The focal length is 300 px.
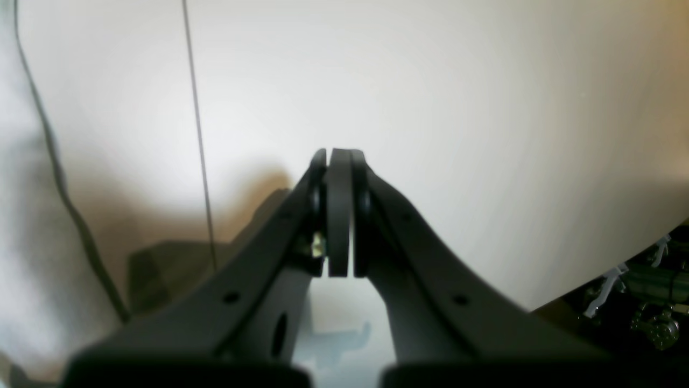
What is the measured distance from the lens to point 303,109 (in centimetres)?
17.2

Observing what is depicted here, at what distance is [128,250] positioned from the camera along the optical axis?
5.51 inches

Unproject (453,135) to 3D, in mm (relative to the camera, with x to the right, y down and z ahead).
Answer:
(83, -45, 227)

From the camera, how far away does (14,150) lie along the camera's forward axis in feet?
0.372

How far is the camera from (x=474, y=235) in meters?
0.249

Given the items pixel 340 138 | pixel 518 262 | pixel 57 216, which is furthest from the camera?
pixel 518 262

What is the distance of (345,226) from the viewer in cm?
9.0

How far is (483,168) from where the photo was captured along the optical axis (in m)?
0.247

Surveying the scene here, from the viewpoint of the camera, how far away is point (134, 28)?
133 mm

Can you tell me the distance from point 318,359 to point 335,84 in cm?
17.9

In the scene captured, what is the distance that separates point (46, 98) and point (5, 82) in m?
0.012

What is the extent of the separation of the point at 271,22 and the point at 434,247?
15.0 cm

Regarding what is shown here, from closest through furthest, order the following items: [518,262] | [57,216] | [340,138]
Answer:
[57,216] → [340,138] → [518,262]

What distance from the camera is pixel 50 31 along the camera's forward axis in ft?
0.394

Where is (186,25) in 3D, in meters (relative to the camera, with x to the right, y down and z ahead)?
(-0.077, -0.082, 0.142)

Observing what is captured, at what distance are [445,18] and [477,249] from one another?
183 mm

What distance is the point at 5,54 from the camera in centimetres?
11.2

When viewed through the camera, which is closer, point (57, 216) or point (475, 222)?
point (57, 216)

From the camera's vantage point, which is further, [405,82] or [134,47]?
[405,82]

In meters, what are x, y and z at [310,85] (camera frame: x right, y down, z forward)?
(-0.021, -0.063, 0.172)

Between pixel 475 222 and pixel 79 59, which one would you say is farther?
pixel 475 222

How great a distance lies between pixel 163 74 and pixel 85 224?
7.7 cm
